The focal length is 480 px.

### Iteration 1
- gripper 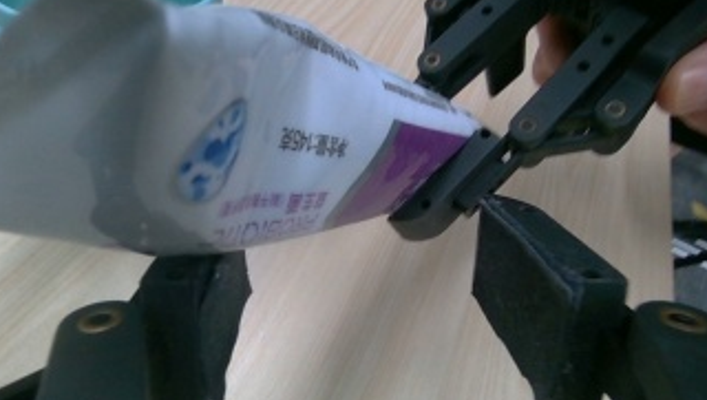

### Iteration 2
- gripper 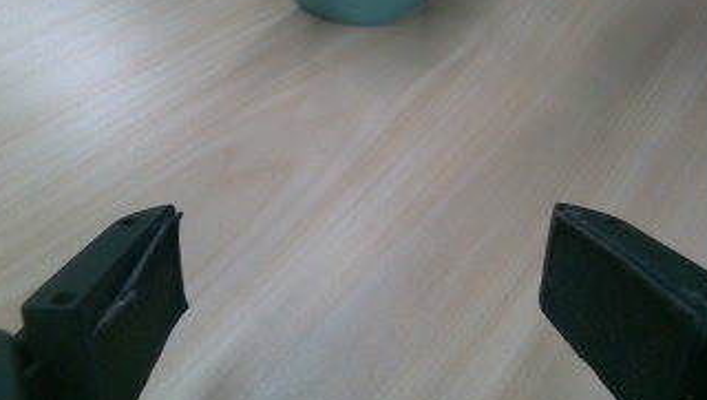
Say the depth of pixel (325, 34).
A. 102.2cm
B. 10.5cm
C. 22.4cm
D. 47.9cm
C.
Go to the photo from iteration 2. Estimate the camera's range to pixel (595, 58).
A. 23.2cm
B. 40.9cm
A.
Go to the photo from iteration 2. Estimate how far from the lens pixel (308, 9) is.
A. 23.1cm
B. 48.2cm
A.
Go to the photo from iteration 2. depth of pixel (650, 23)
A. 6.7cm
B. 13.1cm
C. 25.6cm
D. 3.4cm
C.
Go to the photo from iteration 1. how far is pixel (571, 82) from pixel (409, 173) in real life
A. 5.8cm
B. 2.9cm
A.
